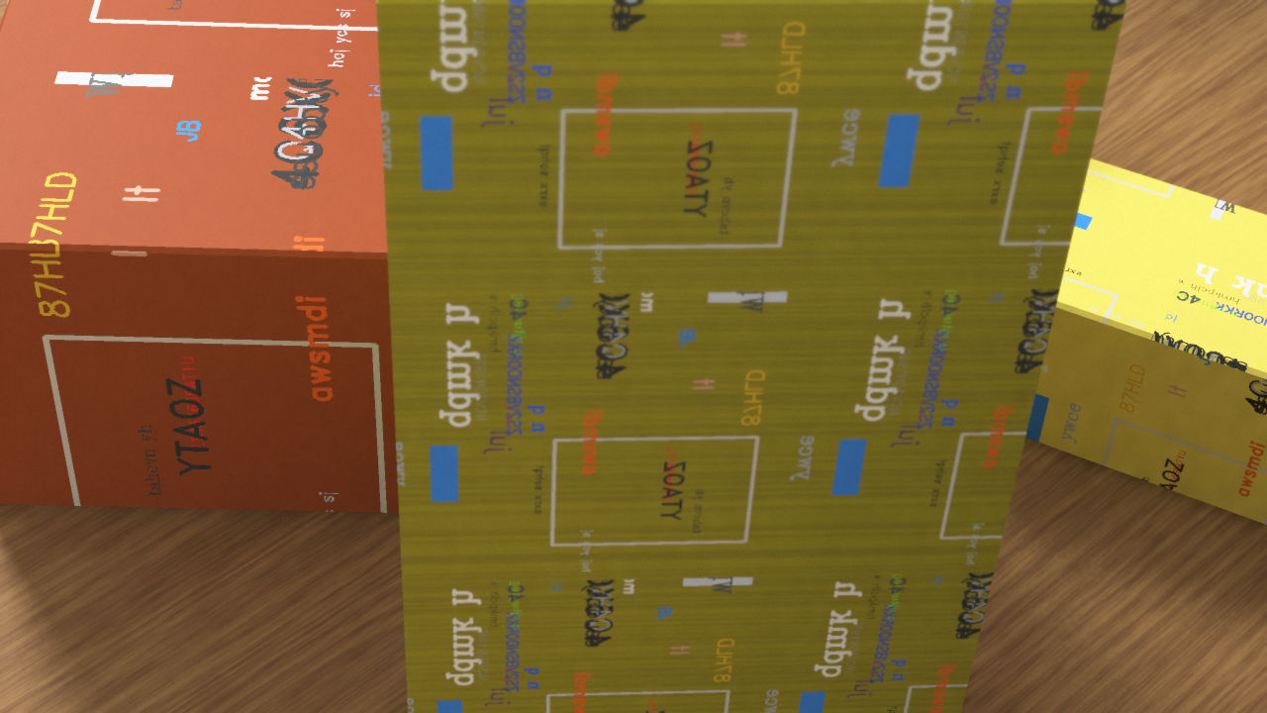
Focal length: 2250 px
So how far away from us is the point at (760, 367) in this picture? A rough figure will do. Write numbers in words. Twenty-nine centimetres.
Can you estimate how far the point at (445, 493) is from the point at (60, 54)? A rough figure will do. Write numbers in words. Fifteen centimetres.
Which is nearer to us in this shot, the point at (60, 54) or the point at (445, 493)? The point at (445, 493).
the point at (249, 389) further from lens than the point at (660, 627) Yep.
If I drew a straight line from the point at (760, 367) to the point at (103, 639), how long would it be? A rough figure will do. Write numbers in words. Sixteen centimetres.
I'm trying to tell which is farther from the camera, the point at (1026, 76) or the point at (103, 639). The point at (103, 639).
